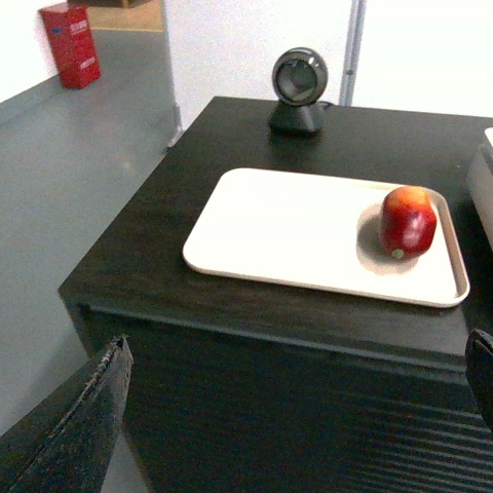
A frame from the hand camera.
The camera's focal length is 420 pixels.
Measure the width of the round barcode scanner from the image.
8 centimetres or so.
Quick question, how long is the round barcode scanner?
Approximately 14 centimetres.
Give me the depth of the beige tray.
52 centimetres.
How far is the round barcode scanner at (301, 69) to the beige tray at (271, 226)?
Estimated: 31 centimetres.
